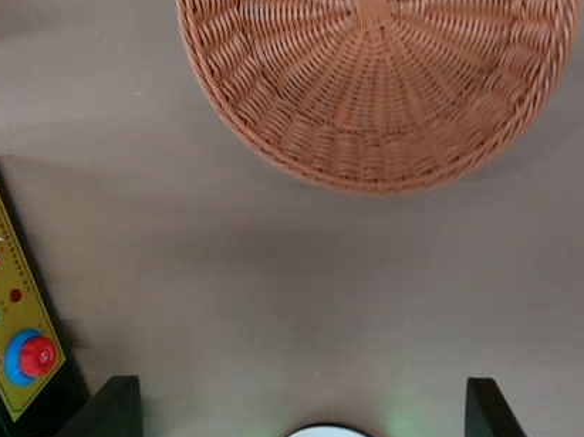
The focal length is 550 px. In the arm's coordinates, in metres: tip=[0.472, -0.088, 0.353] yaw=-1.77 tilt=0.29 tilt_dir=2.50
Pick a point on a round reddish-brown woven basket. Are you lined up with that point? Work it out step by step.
Round reddish-brown woven basket: pixel (378, 10)
Going straight down, the gripper lands at: (383, 104)
Offset right in the picture: about -0.005 m
Offset up in the picture: about 0.076 m
Picture right, in the arm's axes = (cos(yaw), sin(yaw)) = (cos(-1.77), sin(-1.77)) = (-0.198, -0.980)
Picture up, in the arm's axes = (-sin(yaw), cos(yaw)) = (0.980, -0.198)
Move = offset right * picture right + offset up * picture up = -0.005 * (-0.198, -0.980) + 0.076 * (0.980, -0.198) = (0.075, -0.010) m
Goal = tip + move = (0.472, -0.088) + (0.075, -0.010) = (0.547, -0.098) m
Distance to move = sqrt(0.075^2 + (-0.010)^2) = 0.076 m
Lined up (within 0.02 m)? 0.076 >= 0.02, so no
